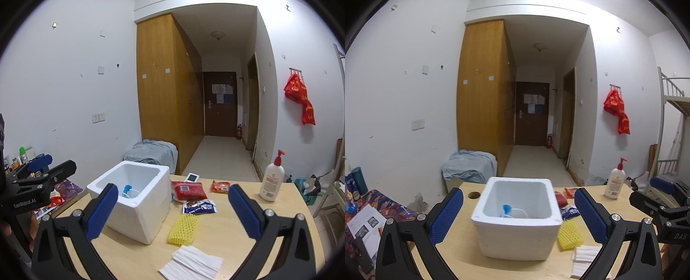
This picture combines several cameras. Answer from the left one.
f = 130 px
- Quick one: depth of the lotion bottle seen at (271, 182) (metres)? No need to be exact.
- about 0.36m
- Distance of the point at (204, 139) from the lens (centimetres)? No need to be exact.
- about 378cm
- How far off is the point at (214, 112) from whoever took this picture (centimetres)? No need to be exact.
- about 387cm
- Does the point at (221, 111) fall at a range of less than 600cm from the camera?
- yes
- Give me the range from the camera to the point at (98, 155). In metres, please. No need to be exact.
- about 1.25m
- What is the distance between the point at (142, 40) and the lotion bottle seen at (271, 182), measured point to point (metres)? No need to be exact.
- about 2.22m
